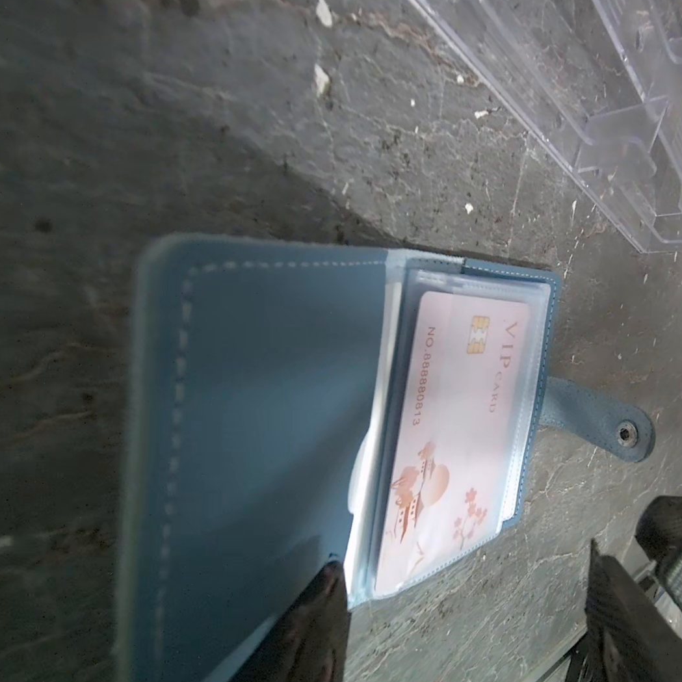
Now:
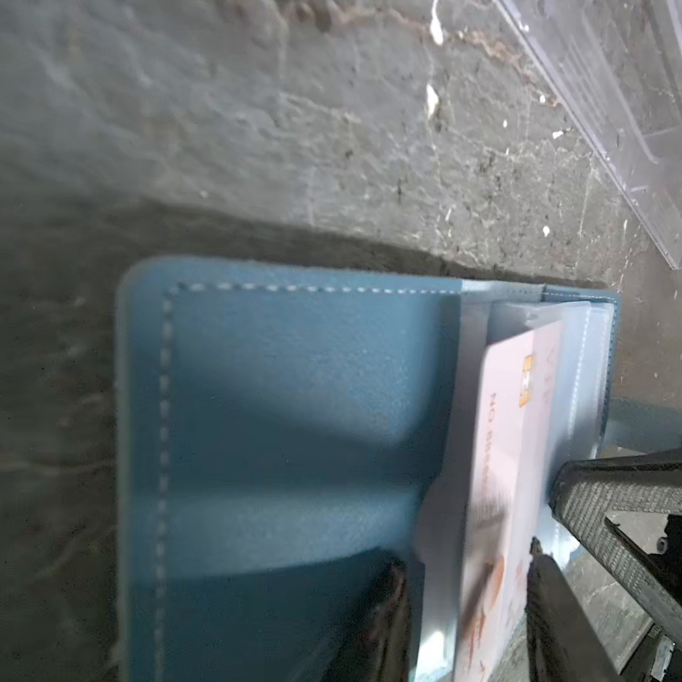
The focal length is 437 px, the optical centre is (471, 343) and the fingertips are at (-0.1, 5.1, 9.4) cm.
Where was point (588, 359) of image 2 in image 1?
[517, 335]
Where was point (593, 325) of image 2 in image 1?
[526, 304]
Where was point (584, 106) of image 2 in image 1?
[512, 87]
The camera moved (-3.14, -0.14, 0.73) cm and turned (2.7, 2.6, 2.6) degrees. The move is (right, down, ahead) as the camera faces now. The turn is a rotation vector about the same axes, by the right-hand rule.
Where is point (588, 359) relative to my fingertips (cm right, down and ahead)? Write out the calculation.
Match in image 1: (517, 335)
Lens distortion: small
With the camera's turn undone = (517, 335) rotated by (-2.7, -2.6, -2.6) degrees = (497, 354)
Shift in x = 497 - 588 = -91 px
Pixels from centre = 497 - 471 = 26 px
Depth = (focal length × move right - pixels from centre × move ahead) / shift = (437 × (-3.14) - 26 × 0.73) / (-91) = (-1372.18 - 18.98) / (-91) = -1391.16 / (-91) = 15.3 cm
Right of the camera = (x - centre x) × depth / focal length = (588 - 471) × 15.3 / 437 = 4.1 cm
Down from the camera = (y - centre y) × depth / focal length = (359 - 343) × 15.3 / 437 = 0.6 cm
Offset = (right, down, depth) - fingertips = (4.1, 0.6, 15.3) - (-0.1, 5.1, 9.4) = (4.2, -4.5, 5.9) cm
Would closing now pinch that exact spot? no
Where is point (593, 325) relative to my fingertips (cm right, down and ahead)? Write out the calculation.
Match in image 1: (526, 304)
Lens distortion: small
With the camera's turn undone = (526, 304) rotated by (-2.7, -2.6, -2.6) degrees = (504, 323)
Shift in x = 504 - 593 = -89 px
Pixels from centre = 504 - 471 = 33 px
Depth = (focal length × move right - pixels from centre × move ahead) / shift = (437 × (-3.14) - 33 × 0.73) / (-89) = (-1372.18 - 24.09) / (-89) = -1396.27 / (-89) = 15.7 cm
Right of the camera = (x - centre x) × depth / focal length = (593 - 471) × 15.7 / 437 = 4.4 cm
Down from the camera = (y - centre y) × depth / focal length = (325 - 343) × 15.7 / 437 = -0.6 cm
Offset = (right, down, depth) - fingertips = (4.4, -0.6, 15.7) - (-0.1, 5.1, 9.4) = (4.5, -5.7, 6.3) cm
Would closing now pinch that exact spot? no
